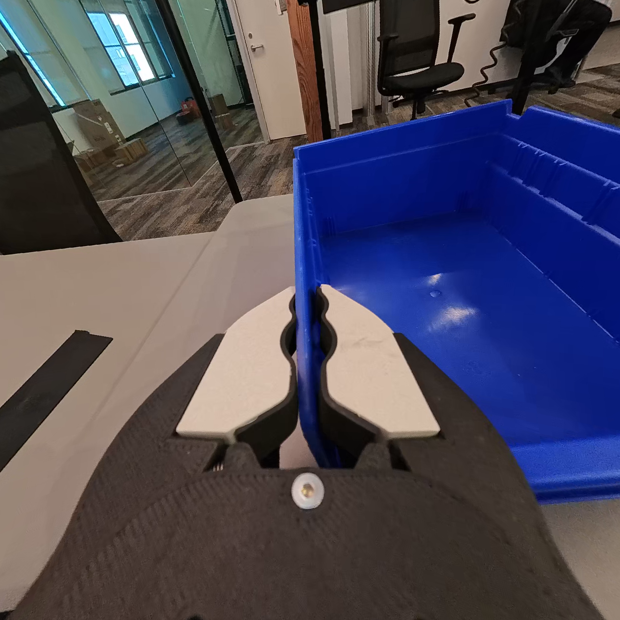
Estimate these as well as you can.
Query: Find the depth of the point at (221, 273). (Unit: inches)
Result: Depth: 12.7 in.
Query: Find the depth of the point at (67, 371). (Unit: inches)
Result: Depth: 12.4 in.
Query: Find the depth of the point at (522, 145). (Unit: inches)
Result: Depth: 9.0 in.
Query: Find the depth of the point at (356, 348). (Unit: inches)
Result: Depth: 3.4 in.
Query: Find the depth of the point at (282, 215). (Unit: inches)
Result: Depth: 15.6 in.
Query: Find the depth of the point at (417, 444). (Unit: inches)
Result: Depth: 2.4 in.
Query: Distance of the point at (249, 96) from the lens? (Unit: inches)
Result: Depth: 188.2 in.
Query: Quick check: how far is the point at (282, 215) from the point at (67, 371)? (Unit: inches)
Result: My estimate is 13.5 in.
